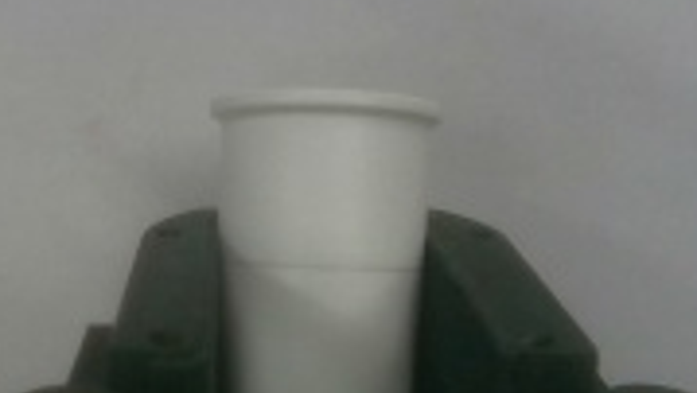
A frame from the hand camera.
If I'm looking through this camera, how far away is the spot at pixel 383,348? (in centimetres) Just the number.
8.0
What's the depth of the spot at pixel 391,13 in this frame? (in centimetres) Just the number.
13.1
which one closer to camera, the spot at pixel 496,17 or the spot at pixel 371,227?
spot at pixel 371,227
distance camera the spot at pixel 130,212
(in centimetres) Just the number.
12.1
